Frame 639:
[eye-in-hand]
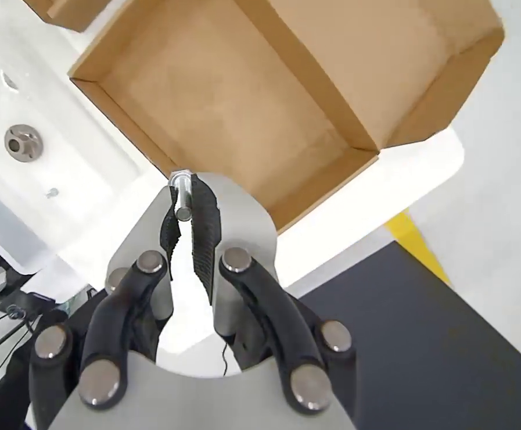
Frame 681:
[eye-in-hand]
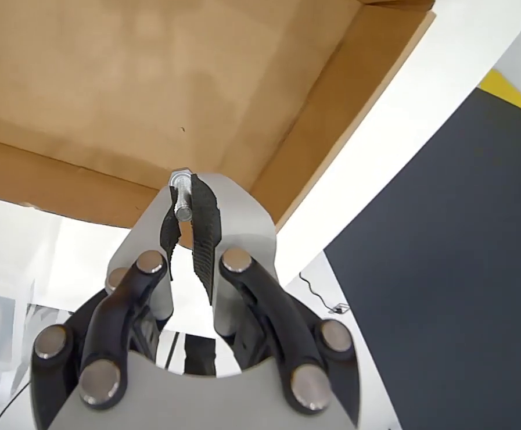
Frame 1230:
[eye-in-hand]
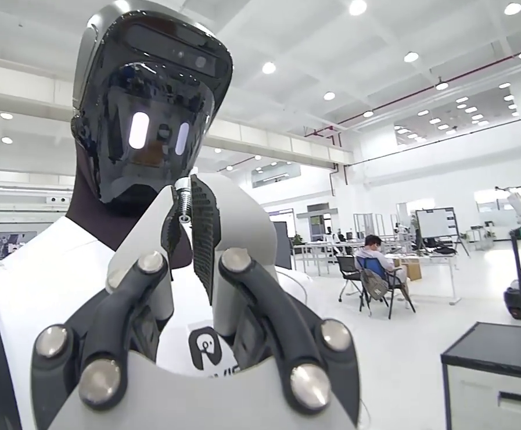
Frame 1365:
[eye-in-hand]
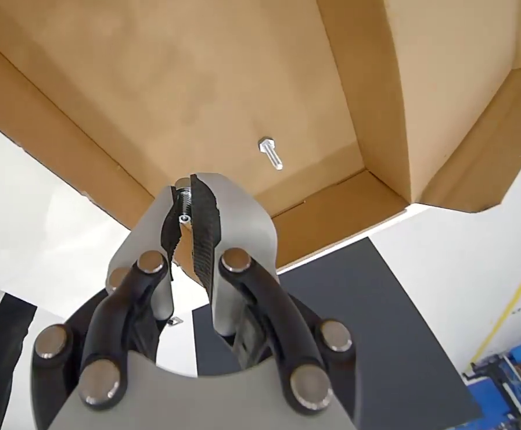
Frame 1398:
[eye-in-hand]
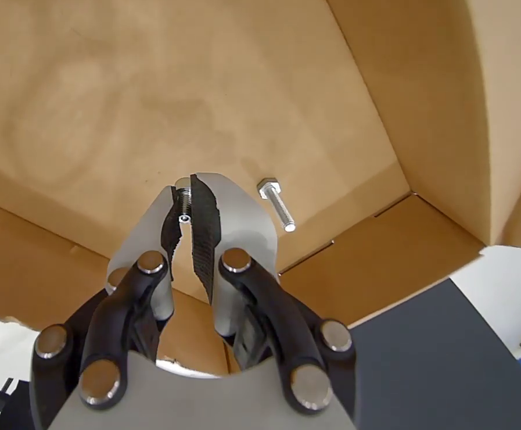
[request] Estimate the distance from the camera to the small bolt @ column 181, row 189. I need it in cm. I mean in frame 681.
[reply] About 12.2 centimetres from the camera.
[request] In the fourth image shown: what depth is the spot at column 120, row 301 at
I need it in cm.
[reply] 7.1 centimetres, roughly.
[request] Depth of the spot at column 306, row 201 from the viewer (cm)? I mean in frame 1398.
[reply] Roughly 21.0 centimetres from the viewpoint.
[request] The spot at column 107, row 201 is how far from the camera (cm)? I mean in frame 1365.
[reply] Depth: 19.4 centimetres.
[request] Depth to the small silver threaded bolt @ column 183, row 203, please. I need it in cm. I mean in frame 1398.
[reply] Its depth is about 12.1 centimetres.
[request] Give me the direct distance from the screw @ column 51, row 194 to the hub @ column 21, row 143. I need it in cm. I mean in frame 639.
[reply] My estimate is 8.6 centimetres.
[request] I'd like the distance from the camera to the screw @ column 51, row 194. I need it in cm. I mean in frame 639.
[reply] 37.6 centimetres from the camera.
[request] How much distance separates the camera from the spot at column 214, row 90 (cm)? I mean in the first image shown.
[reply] Somewhere near 35.7 centimetres.
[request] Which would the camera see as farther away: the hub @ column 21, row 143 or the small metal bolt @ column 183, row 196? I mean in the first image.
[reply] It would be the hub.
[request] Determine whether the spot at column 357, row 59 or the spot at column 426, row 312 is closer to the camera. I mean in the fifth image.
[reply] Pretty sure it's the spot at column 357, row 59.
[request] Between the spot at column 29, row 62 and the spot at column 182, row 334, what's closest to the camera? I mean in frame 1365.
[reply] It's the spot at column 29, row 62.
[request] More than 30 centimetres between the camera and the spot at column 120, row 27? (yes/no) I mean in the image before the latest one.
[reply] no
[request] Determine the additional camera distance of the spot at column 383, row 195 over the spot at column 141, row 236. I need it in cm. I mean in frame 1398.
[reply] My estimate is 13.5 centimetres.
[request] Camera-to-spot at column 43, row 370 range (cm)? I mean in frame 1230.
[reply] Maybe 5.7 centimetres.
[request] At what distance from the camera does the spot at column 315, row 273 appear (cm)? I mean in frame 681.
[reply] Looks like 163.7 centimetres.
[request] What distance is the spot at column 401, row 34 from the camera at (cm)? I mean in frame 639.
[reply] The spot at column 401, row 34 sits about 36.4 centimetres away.
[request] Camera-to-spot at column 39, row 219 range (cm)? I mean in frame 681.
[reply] Looks like 25.6 centimetres.
